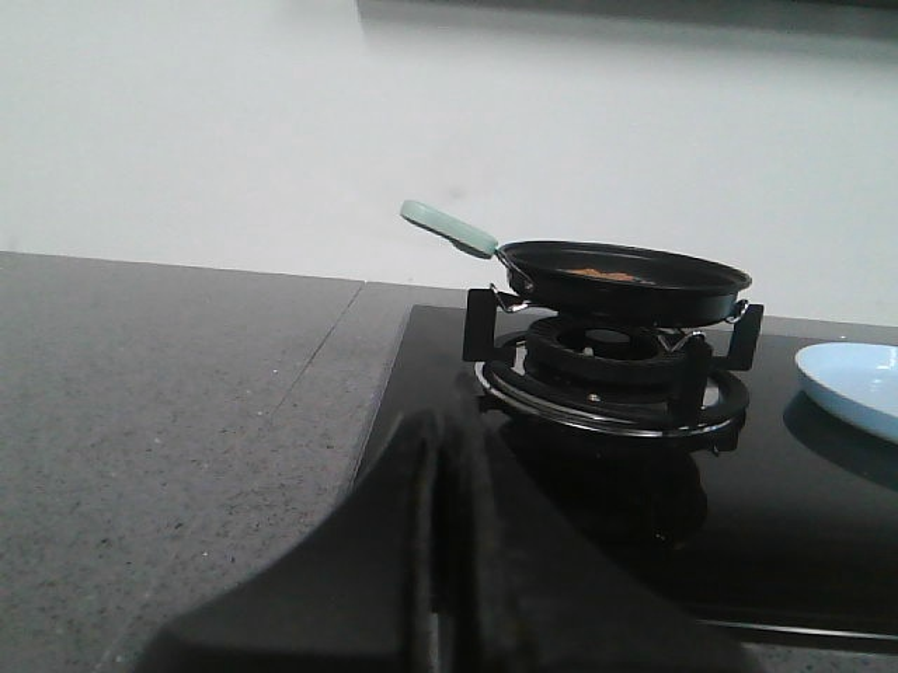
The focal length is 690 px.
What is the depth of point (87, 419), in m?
0.38
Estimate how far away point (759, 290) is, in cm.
73.5
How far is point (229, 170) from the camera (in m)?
0.72
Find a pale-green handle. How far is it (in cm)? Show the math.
Pixel: (445, 226)
Opposite edges: (401, 205), (495, 252)
Size in pixels = √((495 - 401)² + (252 - 205)²) = 105 px
True size ≈ 6.3 cm
Distance = focal length × true size / size in pixels = 690 × 6.3 / 105 = 41.4 cm
